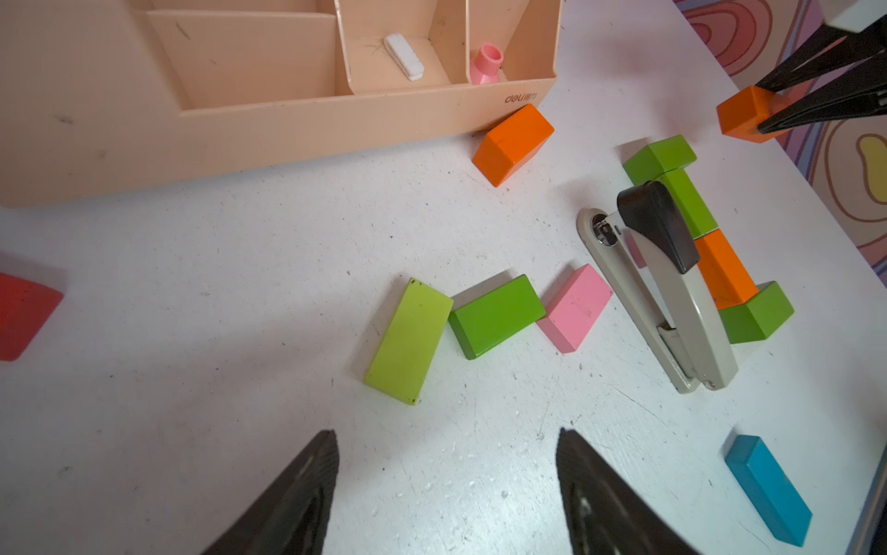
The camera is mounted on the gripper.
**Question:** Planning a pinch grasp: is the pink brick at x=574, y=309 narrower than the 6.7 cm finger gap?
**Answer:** yes

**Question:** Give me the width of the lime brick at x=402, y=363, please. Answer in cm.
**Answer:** 2.8 cm

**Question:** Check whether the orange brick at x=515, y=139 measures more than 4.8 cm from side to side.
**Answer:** no

